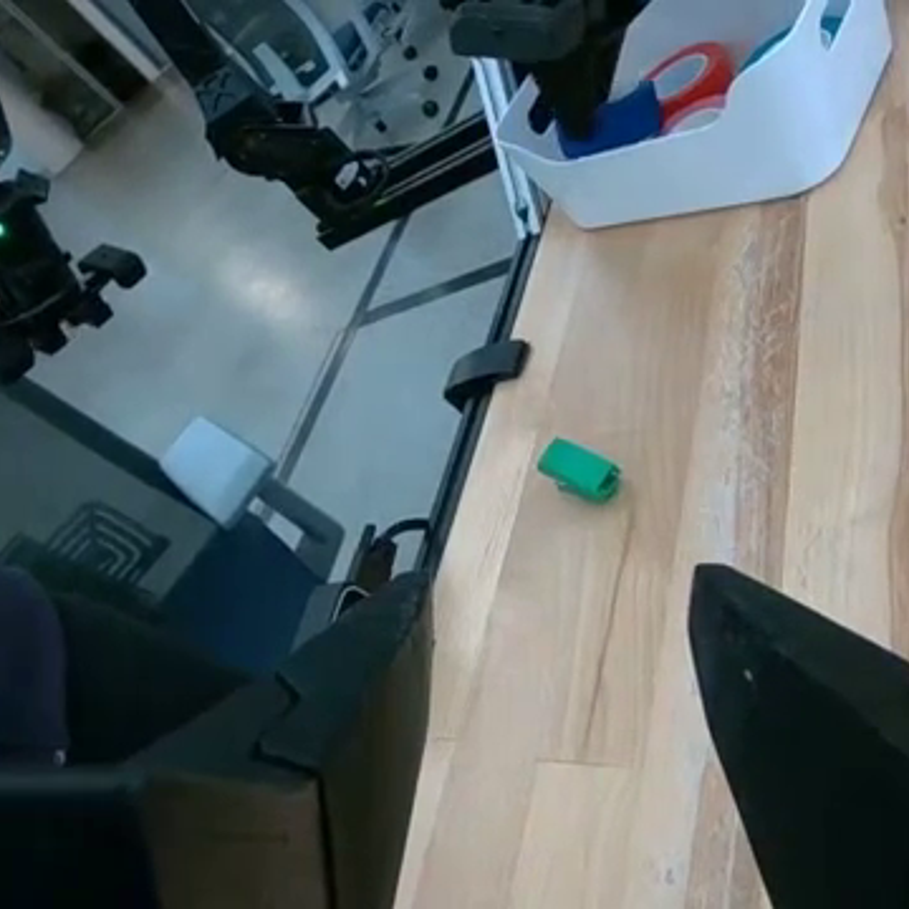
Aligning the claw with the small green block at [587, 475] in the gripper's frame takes 38 mm right and 84 mm down.
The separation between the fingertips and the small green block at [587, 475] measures 272 mm.
